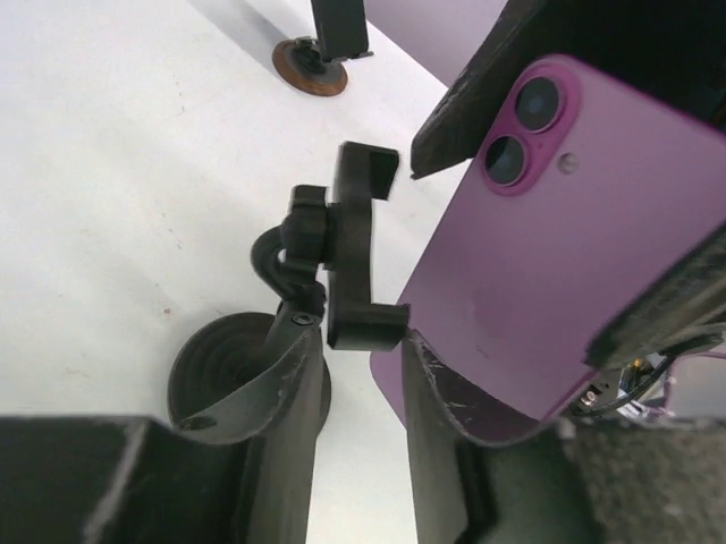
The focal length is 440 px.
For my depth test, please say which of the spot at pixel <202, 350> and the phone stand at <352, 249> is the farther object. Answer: spot at pixel <202, 350>
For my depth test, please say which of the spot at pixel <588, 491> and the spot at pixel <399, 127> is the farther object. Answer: spot at pixel <399, 127>
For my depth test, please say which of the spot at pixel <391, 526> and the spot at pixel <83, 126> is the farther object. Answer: spot at pixel <83, 126>
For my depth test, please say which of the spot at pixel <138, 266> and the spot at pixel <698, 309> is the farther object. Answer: spot at pixel <138, 266>
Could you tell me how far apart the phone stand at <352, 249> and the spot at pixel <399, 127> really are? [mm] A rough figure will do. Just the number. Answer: 444
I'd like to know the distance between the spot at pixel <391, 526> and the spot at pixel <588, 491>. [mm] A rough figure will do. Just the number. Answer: 324
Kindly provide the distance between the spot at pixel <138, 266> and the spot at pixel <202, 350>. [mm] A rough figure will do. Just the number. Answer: 85
